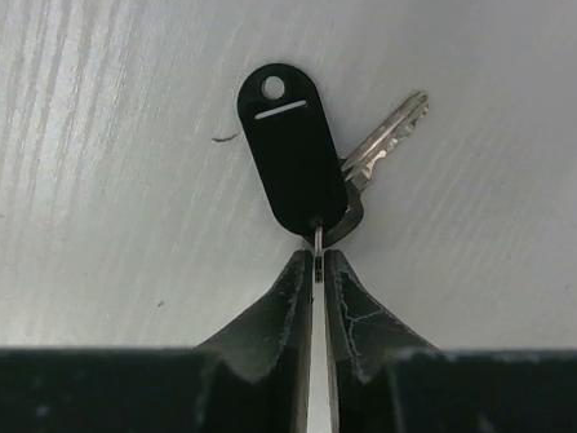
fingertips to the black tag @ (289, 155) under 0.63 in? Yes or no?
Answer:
No
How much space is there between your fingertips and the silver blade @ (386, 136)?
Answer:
Approximately 4.1 cm
